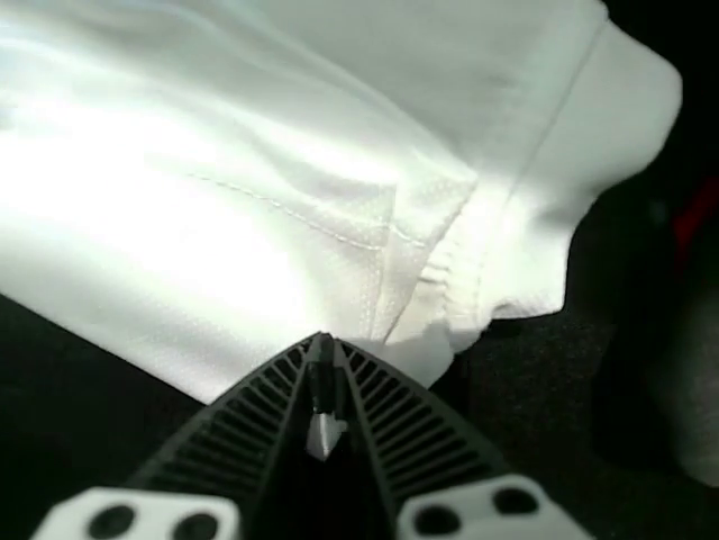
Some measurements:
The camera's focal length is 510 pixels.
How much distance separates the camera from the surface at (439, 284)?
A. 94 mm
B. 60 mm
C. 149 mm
C
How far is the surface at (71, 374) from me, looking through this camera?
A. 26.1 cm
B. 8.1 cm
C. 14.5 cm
C
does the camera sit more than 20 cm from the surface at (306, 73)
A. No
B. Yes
A
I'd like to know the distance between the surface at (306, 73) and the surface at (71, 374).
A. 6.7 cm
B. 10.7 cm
B
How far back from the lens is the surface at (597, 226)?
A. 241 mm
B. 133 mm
B
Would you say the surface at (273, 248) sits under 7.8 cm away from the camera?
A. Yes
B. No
B
